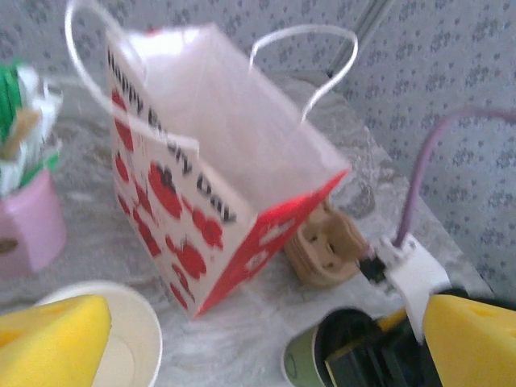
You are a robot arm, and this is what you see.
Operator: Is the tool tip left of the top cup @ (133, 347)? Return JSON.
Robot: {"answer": false}
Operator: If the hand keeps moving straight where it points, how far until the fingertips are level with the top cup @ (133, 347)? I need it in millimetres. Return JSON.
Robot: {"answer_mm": 120}
